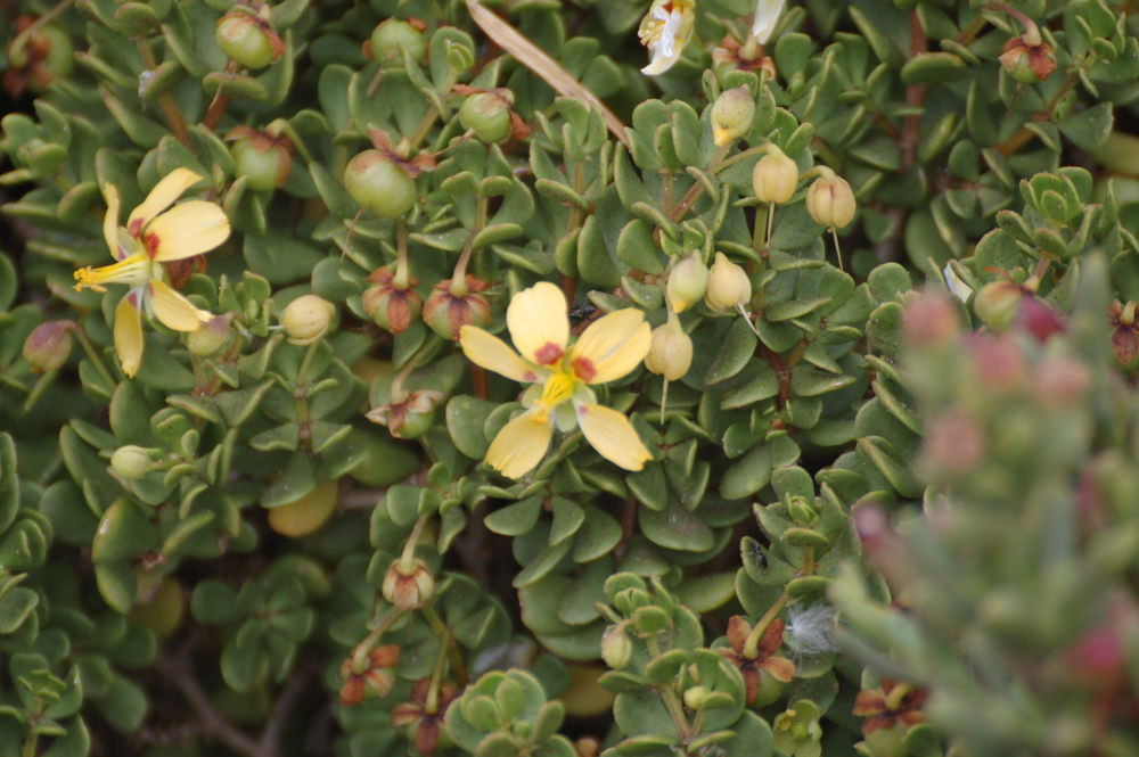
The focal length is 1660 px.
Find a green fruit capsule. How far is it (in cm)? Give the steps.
Position in the image: (379, 184)
Opposite edges: (350, 161), (410, 208)
Apparent size = √((410 − 350)² + (208 − 161)²) = 76 px
Physical size ≈ 1.0 cm
Depth = focal length × physical size ÷ apparent size = 1660 × 1.0 ÷ 76 = 21.8 cm
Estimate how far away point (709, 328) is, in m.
0.222
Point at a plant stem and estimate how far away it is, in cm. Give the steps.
Position in the image: (166, 100)
Opposite edges: (139, 40), (190, 151)
Apparent size = √((190 − 139)² + (151 − 40)²) = 122 px
Physical size ≈ 1.8 cm
Depth = focal length × physical size ÷ apparent size = 1660 × 1.8 ÷ 122 = 24.5 cm
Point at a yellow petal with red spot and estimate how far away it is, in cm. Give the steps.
Position in the image: (539, 322)
Opposite edges: (535, 284), (543, 364)
Apparent size = √((543 − 535)² + (364 − 284)²) = 80 px
Physical size ≈ 1.0 cm
Depth = focal length × physical size ÷ apparent size = 1660 × 1.0 ÷ 80 = 20.8 cm
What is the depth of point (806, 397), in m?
0.219
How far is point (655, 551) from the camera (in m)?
0.224
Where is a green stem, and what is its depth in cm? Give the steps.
Position in the image: (671, 698)
Opposite edges: (649, 636), (686, 740)
Apparent size = √((686 − 649)² + (740 − 636)²) = 110 px
Physical size ≈ 1.4 cm
Depth = focal length × physical size ÷ apparent size = 1660 × 1.4 ÷ 110 = 21.1 cm
